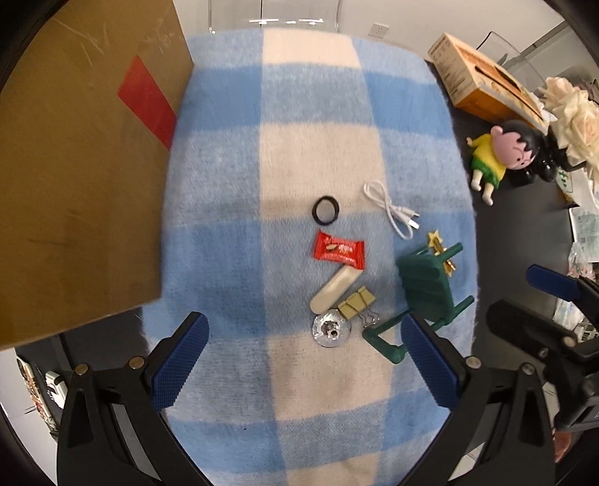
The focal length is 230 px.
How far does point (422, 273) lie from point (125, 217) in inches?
9.42

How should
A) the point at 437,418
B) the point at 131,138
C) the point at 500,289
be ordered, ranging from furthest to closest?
1. the point at 500,289
2. the point at 437,418
3. the point at 131,138

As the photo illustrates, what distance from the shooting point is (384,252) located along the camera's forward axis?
0.218m

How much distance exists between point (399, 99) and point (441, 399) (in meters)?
0.312

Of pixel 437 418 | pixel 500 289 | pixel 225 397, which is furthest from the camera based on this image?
pixel 500 289

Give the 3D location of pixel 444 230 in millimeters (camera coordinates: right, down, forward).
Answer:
(161, -19, 230)

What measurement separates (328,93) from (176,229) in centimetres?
22.0

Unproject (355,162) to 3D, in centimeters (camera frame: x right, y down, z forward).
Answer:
(5.2, -8.6, 21.9)

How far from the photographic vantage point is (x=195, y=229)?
0.192 m

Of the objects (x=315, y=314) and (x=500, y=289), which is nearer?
(x=315, y=314)

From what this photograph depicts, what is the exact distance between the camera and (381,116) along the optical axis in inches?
9.00

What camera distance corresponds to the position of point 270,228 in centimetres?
20.3

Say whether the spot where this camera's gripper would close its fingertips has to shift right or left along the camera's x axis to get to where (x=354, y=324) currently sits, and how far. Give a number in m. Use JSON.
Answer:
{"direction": "right", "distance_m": 0.048}

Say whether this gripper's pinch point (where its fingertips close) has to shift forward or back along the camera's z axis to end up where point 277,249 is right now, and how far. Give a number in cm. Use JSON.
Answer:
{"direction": "forward", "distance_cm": 7.2}

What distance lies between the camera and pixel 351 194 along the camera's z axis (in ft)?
0.710

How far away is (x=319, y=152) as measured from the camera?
21.5 cm

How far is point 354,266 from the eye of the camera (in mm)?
198

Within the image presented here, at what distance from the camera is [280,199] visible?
206 millimetres

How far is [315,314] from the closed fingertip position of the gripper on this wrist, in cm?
8.0

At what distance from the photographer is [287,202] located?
0.207 metres

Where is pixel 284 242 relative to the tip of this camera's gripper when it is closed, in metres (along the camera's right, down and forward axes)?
(-0.018, -0.039, 0.074)

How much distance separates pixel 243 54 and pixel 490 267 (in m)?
0.438

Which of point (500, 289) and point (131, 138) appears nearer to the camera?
point (131, 138)

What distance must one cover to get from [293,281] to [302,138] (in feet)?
0.463

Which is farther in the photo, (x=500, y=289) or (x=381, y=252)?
(x=500, y=289)

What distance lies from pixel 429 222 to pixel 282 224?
0.160 metres

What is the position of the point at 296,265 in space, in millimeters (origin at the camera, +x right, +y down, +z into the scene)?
(-7, 16, 204)
